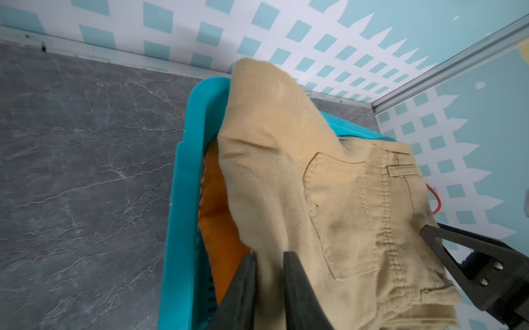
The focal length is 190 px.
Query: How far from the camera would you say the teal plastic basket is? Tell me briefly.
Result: Depth: 0.103 m.
